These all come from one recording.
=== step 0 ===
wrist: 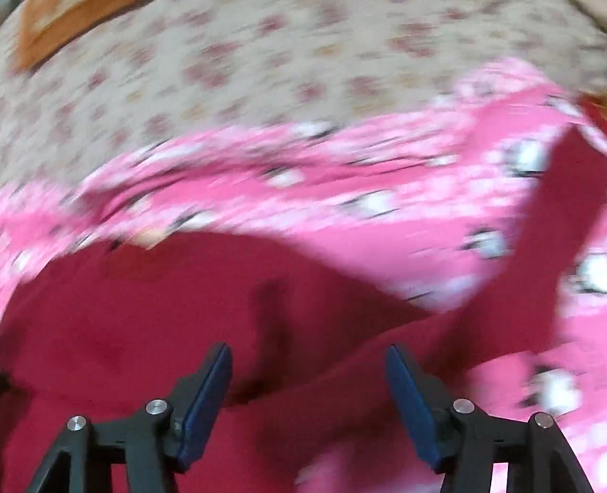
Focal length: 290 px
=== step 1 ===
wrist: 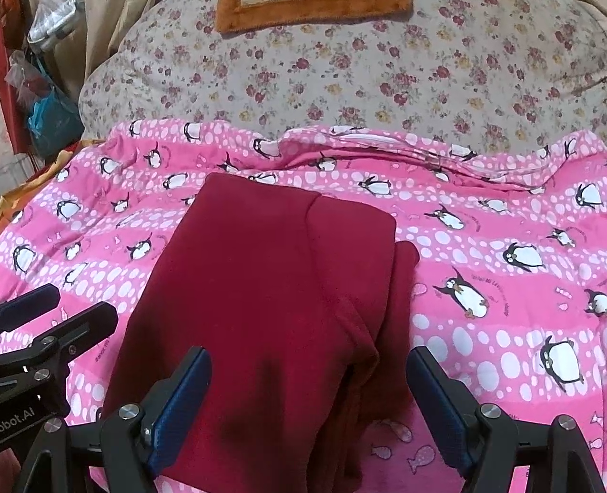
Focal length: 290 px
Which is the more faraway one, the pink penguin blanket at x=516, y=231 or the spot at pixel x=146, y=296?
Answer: The pink penguin blanket at x=516, y=231.
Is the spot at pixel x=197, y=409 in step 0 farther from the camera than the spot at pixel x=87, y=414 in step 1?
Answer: No.
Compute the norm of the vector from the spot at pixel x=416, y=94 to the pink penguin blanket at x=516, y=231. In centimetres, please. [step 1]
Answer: 29.0 cm.
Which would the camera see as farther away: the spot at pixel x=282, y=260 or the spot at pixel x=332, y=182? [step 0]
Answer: The spot at pixel x=332, y=182.
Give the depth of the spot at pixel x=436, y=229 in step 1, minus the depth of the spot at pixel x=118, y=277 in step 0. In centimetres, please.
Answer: 7.6 cm.
